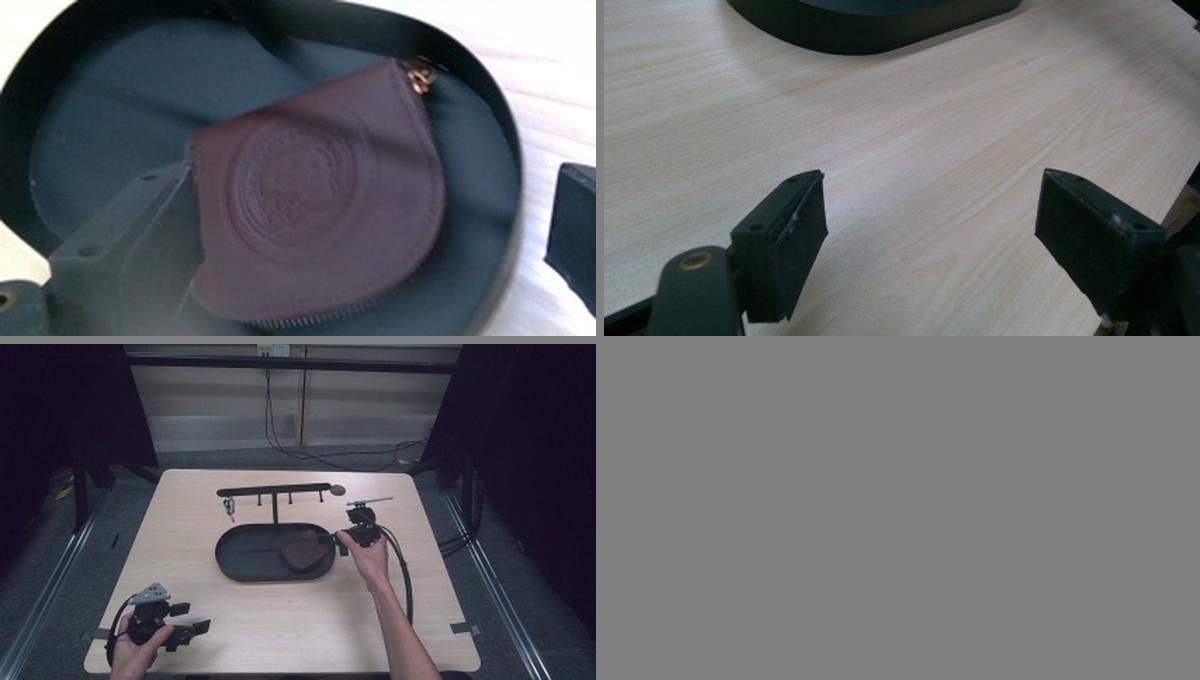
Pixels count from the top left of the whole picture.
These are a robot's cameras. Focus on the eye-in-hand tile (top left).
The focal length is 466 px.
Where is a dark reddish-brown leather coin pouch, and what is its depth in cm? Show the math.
Location: (317, 191)
Endpoints: (272, 105), (350, 309)
Size in the image = sqrt((350 - 272)**2 + (309 - 105)**2) = 218 px
True size ~ 8.5 cm
Distance = focal length * true size / size in the image = 466 * 8.5 / 218 = 18.2 cm
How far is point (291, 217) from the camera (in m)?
0.175
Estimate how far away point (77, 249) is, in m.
0.066
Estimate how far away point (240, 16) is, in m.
0.220
